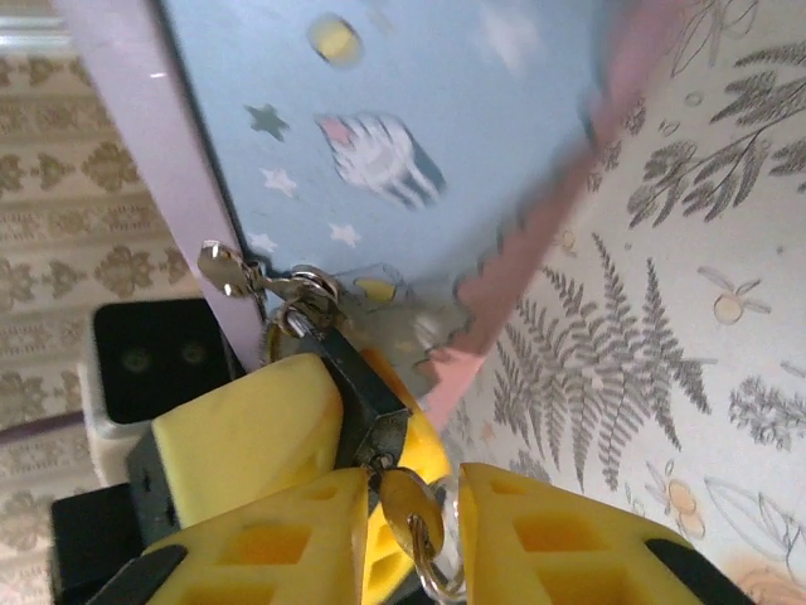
Operator: Sideways, where's the padlock seen at column 363, row 406 compared to the fingertips?
Robot: left: 0.009 metres
Operator: Checking: how far is the key seen at column 406, row 507 from my camera right now?
A: 0.055 metres
B: 0.090 metres
Robot: B
Operator: What is the vertical displacement of the padlock seen at column 363, row 406 from the gripper axis in the tool frame?
Robot: up: 0.017 metres
